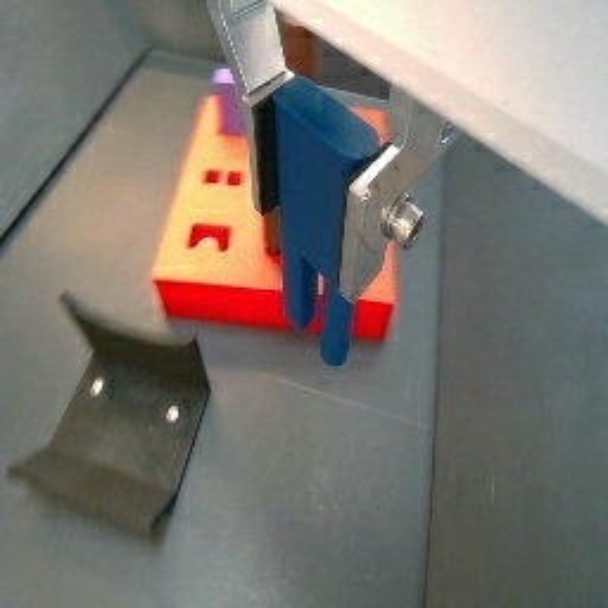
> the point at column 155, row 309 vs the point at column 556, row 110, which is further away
point at column 155, row 309
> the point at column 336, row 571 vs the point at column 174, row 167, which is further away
point at column 174, row 167
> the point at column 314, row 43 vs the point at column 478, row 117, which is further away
point at column 314, row 43
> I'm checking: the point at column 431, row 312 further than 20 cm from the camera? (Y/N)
Y
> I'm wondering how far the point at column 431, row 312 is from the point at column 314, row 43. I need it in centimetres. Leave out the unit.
24.2
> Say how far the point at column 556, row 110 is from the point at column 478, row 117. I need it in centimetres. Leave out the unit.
1.3
